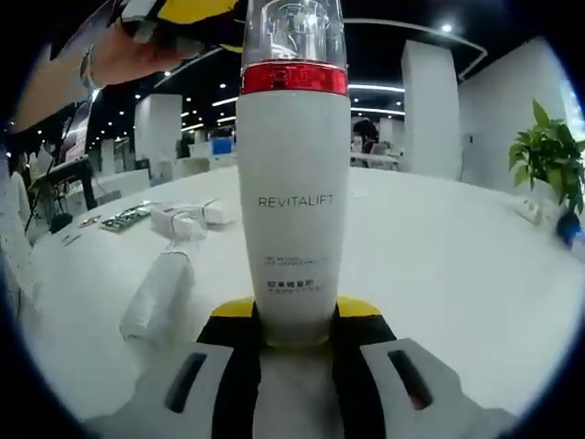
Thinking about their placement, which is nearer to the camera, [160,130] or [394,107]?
[160,130]

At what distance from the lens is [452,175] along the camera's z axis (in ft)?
6.46

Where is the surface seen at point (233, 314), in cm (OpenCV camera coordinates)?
(-3.1, 4.9, 8.4)

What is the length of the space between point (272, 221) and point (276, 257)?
1.4 cm

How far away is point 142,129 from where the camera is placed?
315.0 cm

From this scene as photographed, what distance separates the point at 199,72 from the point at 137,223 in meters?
4.56

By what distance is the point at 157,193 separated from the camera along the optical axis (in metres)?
0.49

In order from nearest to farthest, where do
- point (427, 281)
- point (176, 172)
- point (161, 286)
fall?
1. point (161, 286)
2. point (427, 281)
3. point (176, 172)

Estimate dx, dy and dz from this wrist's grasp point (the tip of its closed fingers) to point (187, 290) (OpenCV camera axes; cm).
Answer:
(-9.7, 0.4, 0.0)

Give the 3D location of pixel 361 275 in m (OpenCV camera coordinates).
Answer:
(0.056, 0.052, 0.153)

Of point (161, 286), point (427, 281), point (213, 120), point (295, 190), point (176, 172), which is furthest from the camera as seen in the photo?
point (213, 120)

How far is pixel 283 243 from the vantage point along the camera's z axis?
0.221 ft

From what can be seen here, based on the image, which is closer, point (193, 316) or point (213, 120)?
point (193, 316)

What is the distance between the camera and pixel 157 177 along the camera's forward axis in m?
3.56

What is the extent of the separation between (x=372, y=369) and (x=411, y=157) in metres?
2.74

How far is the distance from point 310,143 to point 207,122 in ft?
19.49

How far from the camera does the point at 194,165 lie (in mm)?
3180

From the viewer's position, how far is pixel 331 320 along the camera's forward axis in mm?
88

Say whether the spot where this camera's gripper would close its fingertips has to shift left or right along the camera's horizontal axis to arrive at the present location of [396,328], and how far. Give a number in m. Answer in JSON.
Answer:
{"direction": "right", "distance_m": 0.054}

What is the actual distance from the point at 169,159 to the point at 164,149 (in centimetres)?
30.3

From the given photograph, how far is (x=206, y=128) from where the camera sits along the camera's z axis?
4.75 meters

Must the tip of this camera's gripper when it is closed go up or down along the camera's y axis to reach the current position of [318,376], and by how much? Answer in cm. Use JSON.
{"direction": "down", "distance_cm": 2.7}

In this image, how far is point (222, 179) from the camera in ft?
2.04

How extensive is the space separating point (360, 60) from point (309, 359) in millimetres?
4154

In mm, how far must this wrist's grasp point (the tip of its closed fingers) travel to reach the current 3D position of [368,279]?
54

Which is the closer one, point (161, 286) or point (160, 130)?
point (161, 286)

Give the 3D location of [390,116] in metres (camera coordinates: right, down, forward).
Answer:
(2.603, -2.716, 4.350)
